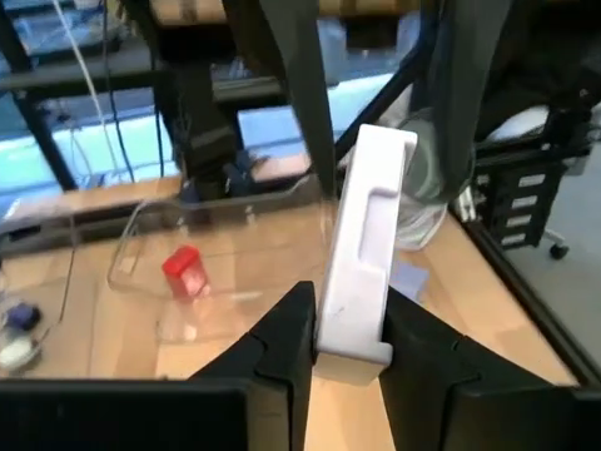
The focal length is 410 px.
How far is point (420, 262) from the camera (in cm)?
54.2
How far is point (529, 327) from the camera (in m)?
0.448
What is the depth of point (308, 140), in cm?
12.2
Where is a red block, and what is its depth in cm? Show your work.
Pixel: (183, 269)
Opposite edges: (176, 251), (196, 296)
Span in the image = √((196 - 176)² + (296 - 251)²) = 49 px
Real span ≈ 6.4 cm
Depth = focal length × real span / span in the image = 410 × 6.4 / 49 = 53.6 cm
